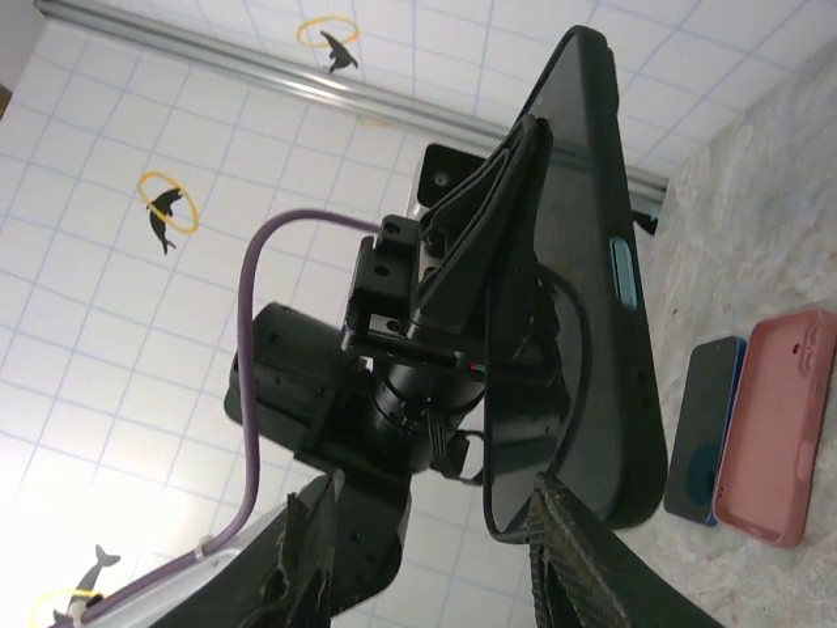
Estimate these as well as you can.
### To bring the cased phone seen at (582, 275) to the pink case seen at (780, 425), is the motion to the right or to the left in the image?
right

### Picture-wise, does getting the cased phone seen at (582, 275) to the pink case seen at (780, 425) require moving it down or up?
down

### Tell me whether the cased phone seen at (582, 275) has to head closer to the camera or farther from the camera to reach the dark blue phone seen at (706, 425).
farther

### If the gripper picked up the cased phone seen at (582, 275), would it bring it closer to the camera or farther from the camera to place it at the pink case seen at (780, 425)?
farther

